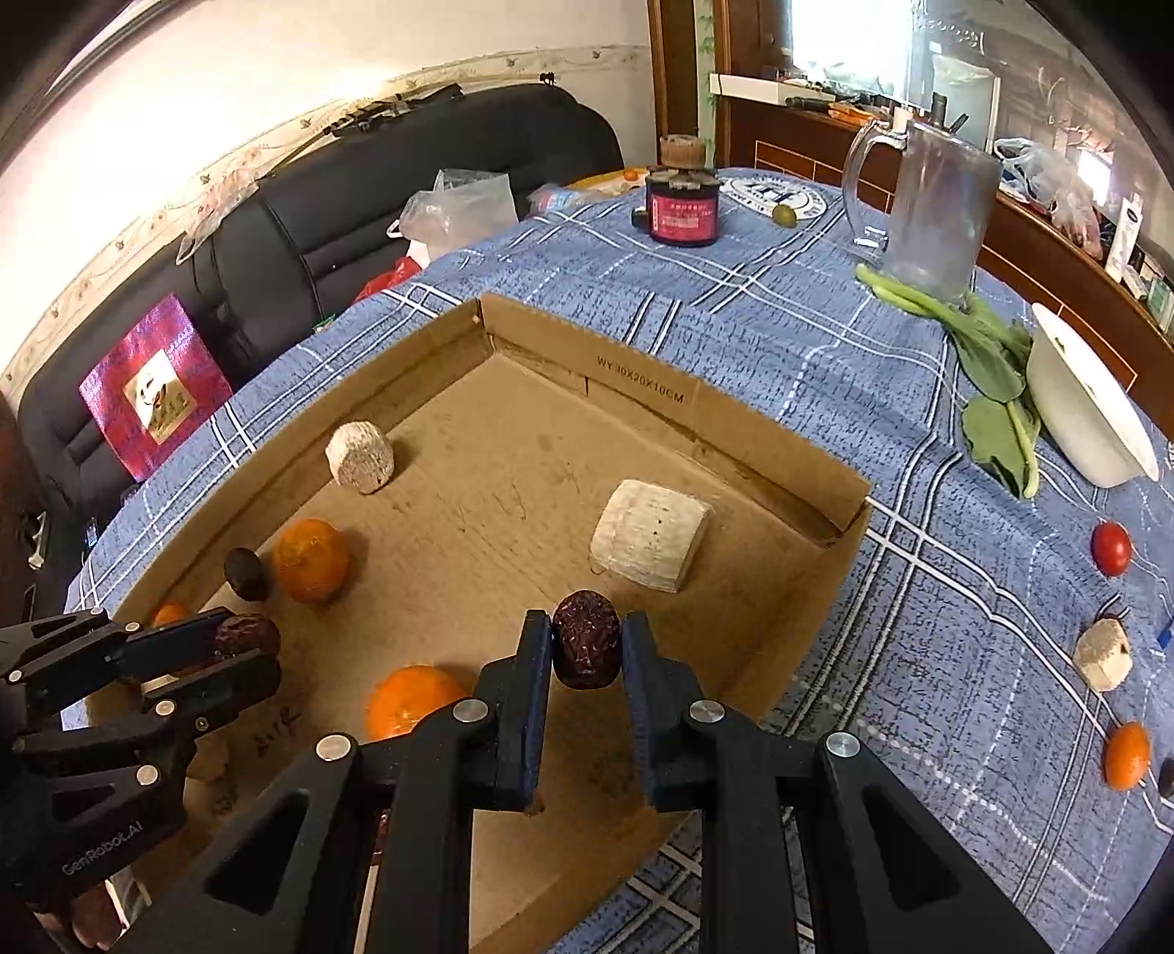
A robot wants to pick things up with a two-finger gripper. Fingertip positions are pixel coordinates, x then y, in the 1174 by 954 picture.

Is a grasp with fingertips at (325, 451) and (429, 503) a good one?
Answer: No

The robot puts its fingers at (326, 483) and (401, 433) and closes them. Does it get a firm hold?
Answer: Yes

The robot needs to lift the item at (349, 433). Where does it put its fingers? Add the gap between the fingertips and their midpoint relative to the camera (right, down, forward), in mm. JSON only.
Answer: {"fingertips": [[307, 512], [423, 420]], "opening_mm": 70, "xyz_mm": [-98, -18, 187]}

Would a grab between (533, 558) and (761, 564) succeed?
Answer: Yes

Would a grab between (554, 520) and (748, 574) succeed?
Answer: Yes

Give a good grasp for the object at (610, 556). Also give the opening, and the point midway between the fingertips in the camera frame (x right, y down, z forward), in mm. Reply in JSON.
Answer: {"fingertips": [[577, 526], [718, 582]], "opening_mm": 53, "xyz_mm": [22, 16, 152]}

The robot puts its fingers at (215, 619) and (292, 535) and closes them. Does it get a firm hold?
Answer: Yes

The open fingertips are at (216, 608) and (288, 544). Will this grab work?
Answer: Yes

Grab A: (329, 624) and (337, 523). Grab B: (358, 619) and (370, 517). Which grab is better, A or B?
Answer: A

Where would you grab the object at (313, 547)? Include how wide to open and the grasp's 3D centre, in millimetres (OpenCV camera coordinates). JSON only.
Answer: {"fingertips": [[265, 564], [404, 561]], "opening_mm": 73, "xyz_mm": [-102, 23, 160]}

